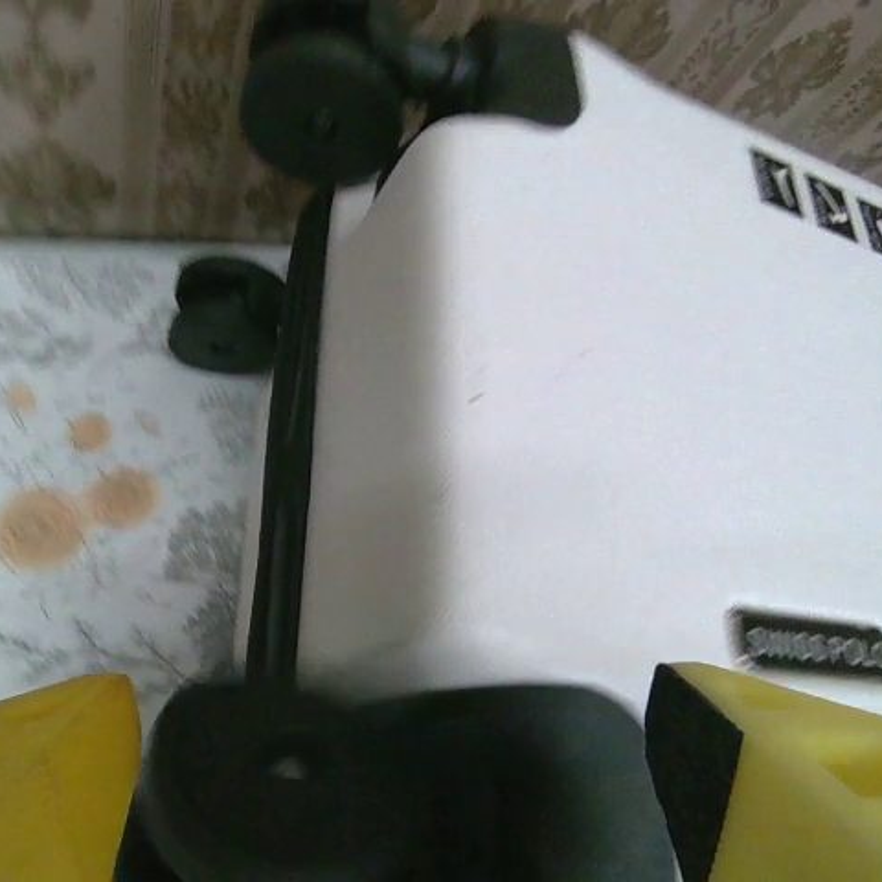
Input: Is the gripper going to be short of the black wheel at x=223, y=331 even after moving 0.5 m in the direction it points?
Output: nope
Input: sideways move needed to align with the black wheel at x=223, y=331?
Output: 0.085 m left
